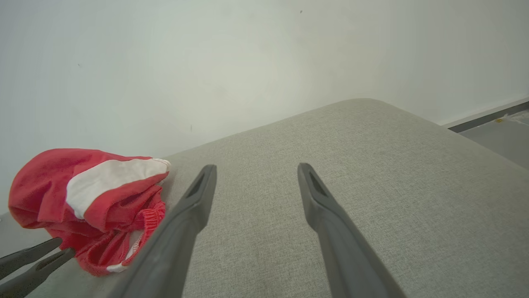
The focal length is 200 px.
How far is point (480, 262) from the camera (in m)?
0.15
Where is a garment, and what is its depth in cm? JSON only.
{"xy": [85, 193], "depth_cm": 19.6}
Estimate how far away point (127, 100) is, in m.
0.54
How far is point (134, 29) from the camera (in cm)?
46.4
